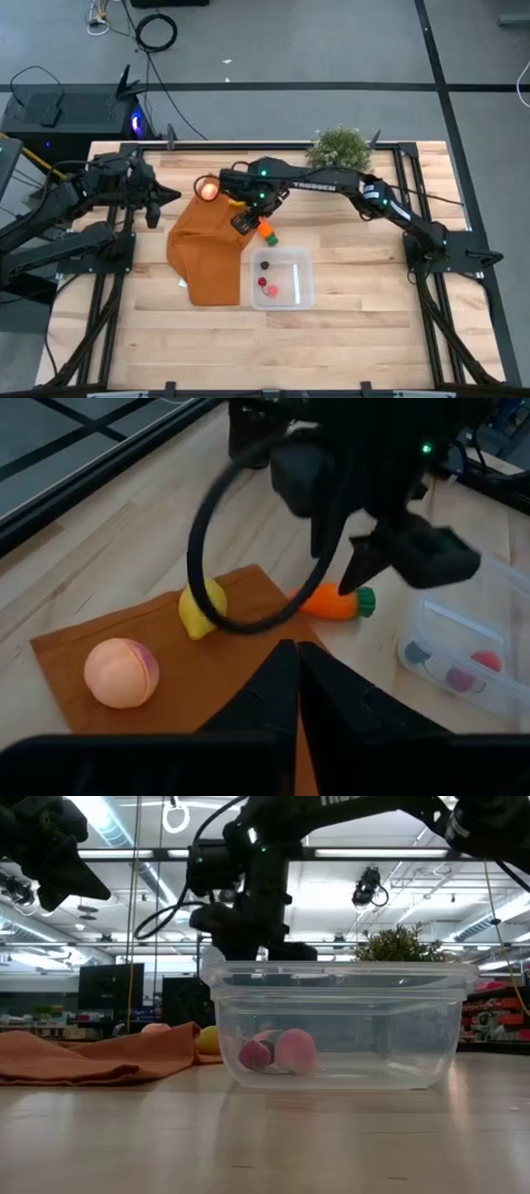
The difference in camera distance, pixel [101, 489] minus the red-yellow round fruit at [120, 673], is 17.2 centimetres.
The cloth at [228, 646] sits 34.8 centimetres from the camera.
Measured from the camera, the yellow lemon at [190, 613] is 32.7 centimetres away.
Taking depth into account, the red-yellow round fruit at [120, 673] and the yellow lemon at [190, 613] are 8.2 centimetres apart.
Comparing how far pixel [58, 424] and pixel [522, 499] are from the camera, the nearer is pixel [522, 499].
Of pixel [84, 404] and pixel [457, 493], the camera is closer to pixel [457, 493].
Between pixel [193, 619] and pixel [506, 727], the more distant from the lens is pixel [506, 727].
